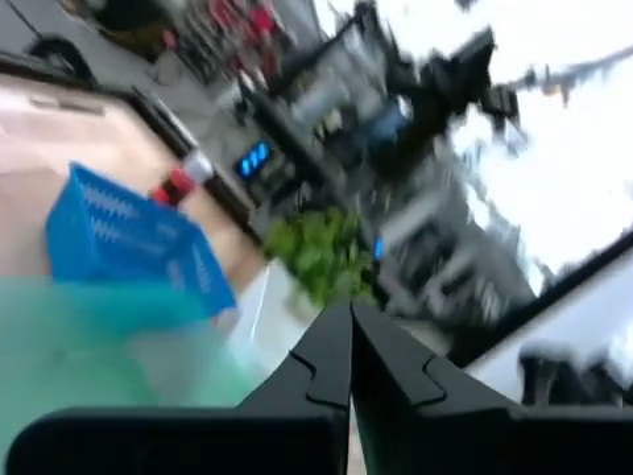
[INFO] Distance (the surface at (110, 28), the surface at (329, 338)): 198 in.
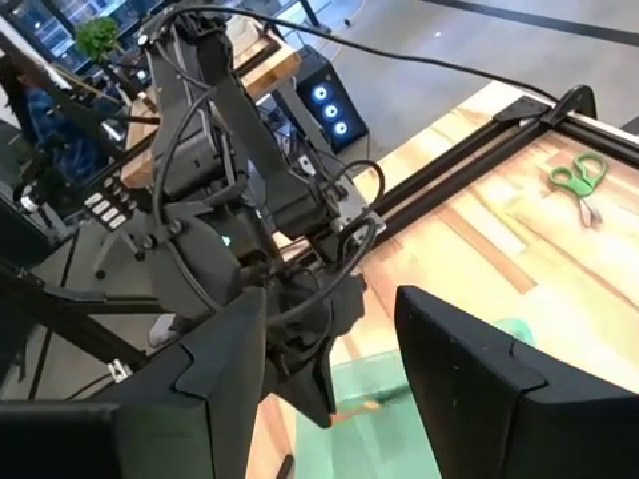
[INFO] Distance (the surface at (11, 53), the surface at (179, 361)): 71 in.
